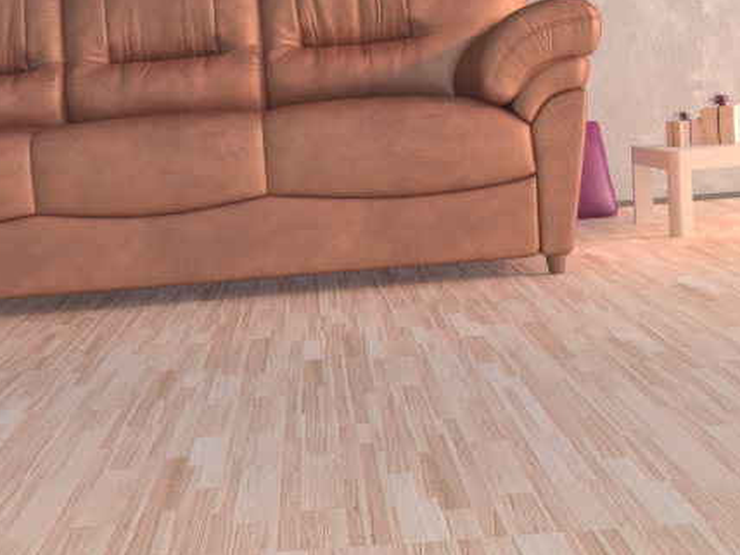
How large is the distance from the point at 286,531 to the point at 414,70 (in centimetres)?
270

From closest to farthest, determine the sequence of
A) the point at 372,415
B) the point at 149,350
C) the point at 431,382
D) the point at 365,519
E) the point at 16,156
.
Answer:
the point at 365,519, the point at 372,415, the point at 431,382, the point at 149,350, the point at 16,156

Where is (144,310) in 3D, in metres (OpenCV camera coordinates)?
(-0.54, 0.08, 3.66)

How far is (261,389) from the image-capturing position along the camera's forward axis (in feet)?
8.32

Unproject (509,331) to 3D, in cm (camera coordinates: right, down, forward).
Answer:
(26, 10, 296)

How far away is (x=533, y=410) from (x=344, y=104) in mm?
1617

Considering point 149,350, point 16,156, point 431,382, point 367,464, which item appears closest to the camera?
point 367,464

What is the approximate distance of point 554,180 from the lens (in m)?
3.70

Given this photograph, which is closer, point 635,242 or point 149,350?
point 149,350

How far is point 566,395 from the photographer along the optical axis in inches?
91.5

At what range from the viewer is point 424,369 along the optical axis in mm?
2621

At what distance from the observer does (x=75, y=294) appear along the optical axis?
4.08 metres

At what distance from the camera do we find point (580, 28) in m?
3.65

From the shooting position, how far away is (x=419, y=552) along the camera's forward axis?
5.19 ft

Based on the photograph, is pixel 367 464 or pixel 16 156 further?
pixel 16 156

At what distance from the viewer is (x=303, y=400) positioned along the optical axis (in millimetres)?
2424

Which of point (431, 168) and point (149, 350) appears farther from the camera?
point (431, 168)

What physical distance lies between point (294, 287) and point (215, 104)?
0.66 meters

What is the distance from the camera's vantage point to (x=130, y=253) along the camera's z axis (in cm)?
367

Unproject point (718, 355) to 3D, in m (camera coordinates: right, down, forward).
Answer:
(0.57, 0.13, 2.56)

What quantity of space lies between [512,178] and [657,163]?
0.94m

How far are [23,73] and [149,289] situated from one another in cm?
75

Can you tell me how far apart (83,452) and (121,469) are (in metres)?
0.14
